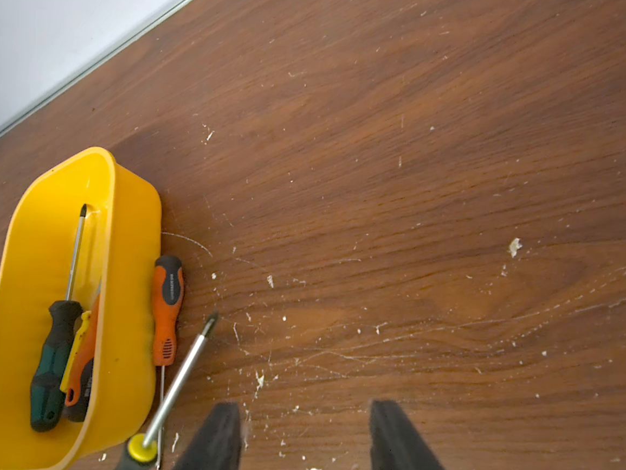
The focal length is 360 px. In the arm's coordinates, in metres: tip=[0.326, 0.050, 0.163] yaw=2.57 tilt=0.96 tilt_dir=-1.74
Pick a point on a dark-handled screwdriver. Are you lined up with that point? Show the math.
Dark-handled screwdriver: pixel (46, 396)
Going straight down, the gripper lands at: (415, 400)
Offset right in the image ≈ -0.326 m
Offset up in the image ≈ -0.005 m
Image right, in the arm's axes = (cos(yaw), sin(yaw)) = (cos(2.57), sin(2.57)) = (-0.841, 0.541)
Image up, in the arm's axes = (-sin(yaw), cos(yaw)) = (-0.541, -0.841)
Move = offset right × image right + offset up × image up = -0.326 × (-0.841, 0.541) + (-0.005) × (-0.541, -0.841) = (0.277, -0.172) m
Target = tip + move = (0.326, 0.050) + (0.277, -0.172) = (0.603, -0.122) m
Distance to move = √(0.277² + (-0.172)²) = 0.326 m
Lined up (within 0.02 m)? 0.326 ≥ 0.02, so no
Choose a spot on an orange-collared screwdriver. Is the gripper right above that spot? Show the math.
Orange-collared screwdriver: pixel (169, 285)
Going straight down, the gripper lands at: (415, 400)
Offset right in the image ≈ -0.190 m
Offset up in the image ≈ 0.079 m
Image right, in the arm's axes = (cos(yaw), sin(yaw)) = (cos(2.57), sin(2.57)) = (-0.841, 0.541)
Image up, in the arm's axes = (-sin(yaw), cos(yaw)) = (-0.541, -0.841)
Move = offset right × image right + offset up × image up = -0.190 × (-0.841, 0.541) + 0.079 × (-0.541, -0.841) = (0.117, -0.169) m
Target = tip + move = (0.326, 0.050) + (0.117, -0.169) = (0.443, -0.119) m
Distance to move = √(0.117² + (-0.169)²) = 0.206 m
Lined up (within 0.02 m)? 0.206 ≥ 0.02, so no
